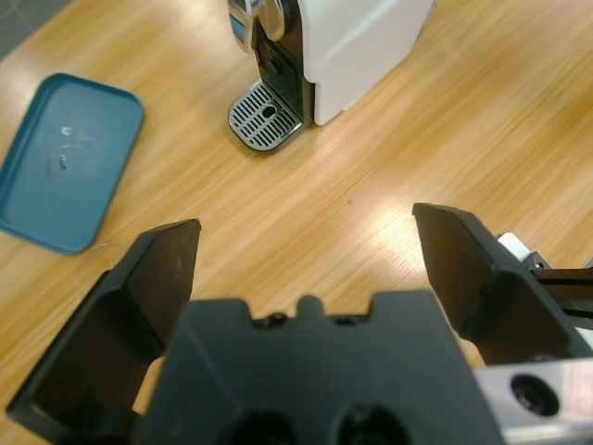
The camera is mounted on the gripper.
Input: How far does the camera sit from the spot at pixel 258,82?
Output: 0.367 metres
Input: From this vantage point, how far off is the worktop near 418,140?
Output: 0.383 metres
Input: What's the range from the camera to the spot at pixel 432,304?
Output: 0.055 metres
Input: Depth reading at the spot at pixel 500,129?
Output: 0.384 metres
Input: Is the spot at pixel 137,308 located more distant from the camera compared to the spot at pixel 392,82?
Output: no
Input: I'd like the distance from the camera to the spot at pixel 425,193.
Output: 0.376 metres
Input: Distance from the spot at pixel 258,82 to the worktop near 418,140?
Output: 0.233 metres
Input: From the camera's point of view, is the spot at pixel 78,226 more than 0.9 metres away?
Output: no
